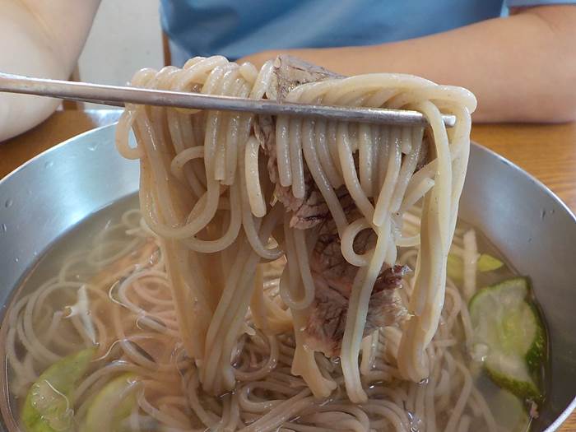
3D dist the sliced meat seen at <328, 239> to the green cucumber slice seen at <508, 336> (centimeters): 9
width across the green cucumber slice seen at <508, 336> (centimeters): 3
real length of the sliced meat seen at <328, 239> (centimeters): 9
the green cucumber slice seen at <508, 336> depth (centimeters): 31
